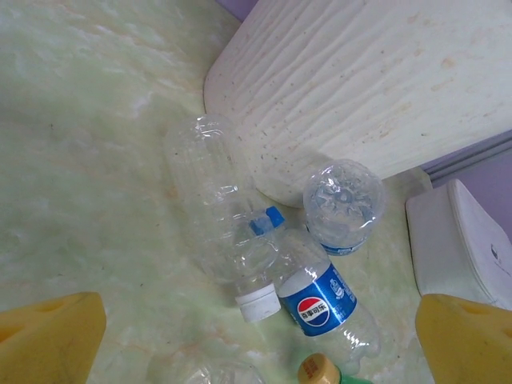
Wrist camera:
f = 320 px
Suppose wrapping paper unrolled sideways across the frame reached the white cap seen at 258,304 first and the Pepsi bottle seen at 340,328 second. Which edge, right or left, did it start at?
[a] right [b] left
Answer: b
If the white cap seen at 258,304 tows the Pepsi bottle seen at 340,328 behind it, which way is the pair heading in the image, left or right?
[a] right [b] left
Answer: b
